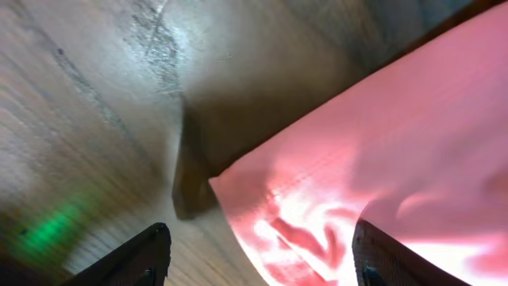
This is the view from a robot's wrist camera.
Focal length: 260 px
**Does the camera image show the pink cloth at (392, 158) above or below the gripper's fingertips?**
above

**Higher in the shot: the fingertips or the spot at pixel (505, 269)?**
the fingertips

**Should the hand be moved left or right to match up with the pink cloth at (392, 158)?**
right

